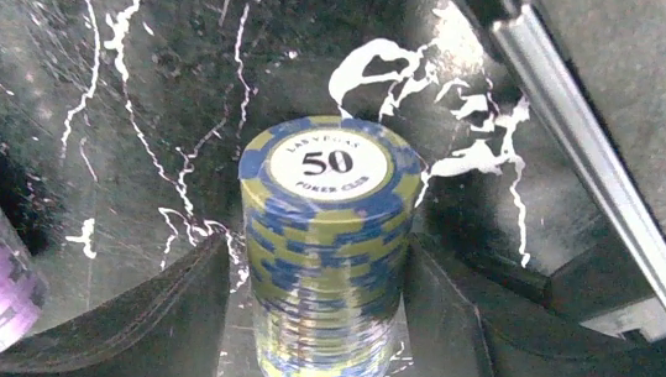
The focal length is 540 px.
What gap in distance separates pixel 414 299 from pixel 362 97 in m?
0.051

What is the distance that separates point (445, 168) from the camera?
0.478 ft

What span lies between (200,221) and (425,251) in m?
0.068

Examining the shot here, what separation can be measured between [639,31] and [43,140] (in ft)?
0.442

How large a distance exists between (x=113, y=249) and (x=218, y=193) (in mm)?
41

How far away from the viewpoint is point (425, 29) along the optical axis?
0.397 feet

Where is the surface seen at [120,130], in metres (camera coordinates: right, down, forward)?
(-0.055, -0.015, 0.136)

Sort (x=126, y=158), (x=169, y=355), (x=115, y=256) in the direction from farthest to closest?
1. (x=115, y=256)
2. (x=126, y=158)
3. (x=169, y=355)

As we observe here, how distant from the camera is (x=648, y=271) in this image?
8.9cm

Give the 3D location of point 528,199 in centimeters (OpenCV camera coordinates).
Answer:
(5.5, 0.3, 15.3)

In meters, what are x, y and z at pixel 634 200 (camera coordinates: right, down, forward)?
(0.044, 0.002, 0.078)

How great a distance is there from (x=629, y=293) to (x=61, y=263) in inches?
6.07

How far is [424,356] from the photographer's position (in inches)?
4.67

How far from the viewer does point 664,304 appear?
94 millimetres

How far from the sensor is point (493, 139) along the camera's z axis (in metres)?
0.140

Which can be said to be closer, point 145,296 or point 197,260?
point 145,296

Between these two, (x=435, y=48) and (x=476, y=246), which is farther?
(x=476, y=246)

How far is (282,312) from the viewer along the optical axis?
128 mm

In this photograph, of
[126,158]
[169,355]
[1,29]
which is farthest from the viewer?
[126,158]

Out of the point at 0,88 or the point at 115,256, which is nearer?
the point at 0,88

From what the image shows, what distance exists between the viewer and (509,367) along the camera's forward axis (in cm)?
6.7

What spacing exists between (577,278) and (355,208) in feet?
0.150

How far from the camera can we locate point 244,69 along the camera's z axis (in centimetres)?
12.6
